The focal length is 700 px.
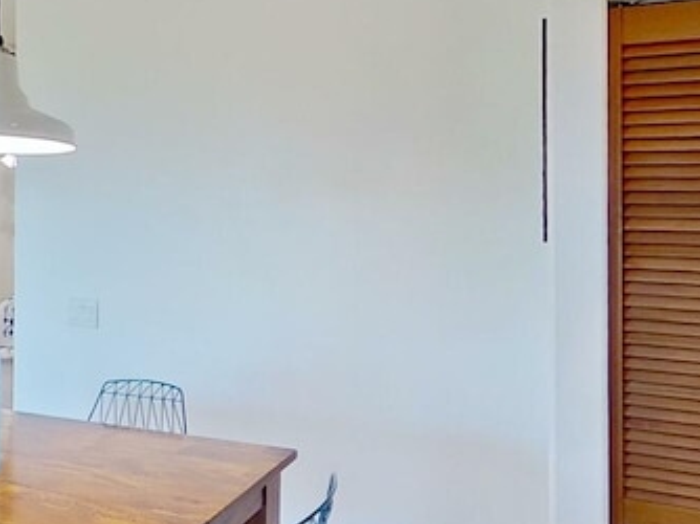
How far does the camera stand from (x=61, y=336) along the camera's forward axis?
119 inches

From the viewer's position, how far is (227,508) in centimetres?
153

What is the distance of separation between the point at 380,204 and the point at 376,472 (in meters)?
0.95

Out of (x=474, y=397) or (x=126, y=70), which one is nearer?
(x=474, y=397)

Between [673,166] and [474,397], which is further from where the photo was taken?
[474,397]

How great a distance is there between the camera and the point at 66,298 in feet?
9.88

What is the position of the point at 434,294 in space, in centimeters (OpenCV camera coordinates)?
(28, 11, 239)

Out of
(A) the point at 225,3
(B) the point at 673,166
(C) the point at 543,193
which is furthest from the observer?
(A) the point at 225,3

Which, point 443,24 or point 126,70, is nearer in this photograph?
point 443,24

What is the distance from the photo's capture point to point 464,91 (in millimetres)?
2359

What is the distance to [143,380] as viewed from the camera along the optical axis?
2.70m

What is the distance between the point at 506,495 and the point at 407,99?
4.46 ft

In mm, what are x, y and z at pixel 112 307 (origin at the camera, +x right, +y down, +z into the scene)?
(-1005, 192, 2912)

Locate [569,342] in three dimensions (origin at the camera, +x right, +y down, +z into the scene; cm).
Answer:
(47, 18, 155)

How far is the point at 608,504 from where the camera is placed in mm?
1530

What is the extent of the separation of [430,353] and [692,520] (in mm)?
1044

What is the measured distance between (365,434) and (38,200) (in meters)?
1.81

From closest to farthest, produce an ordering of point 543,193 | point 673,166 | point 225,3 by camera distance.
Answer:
point 673,166, point 543,193, point 225,3

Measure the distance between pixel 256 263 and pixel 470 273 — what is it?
80cm

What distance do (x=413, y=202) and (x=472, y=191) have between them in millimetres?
201

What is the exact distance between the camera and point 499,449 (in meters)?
2.31

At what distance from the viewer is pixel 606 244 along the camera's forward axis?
1548mm

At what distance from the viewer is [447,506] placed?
238 centimetres
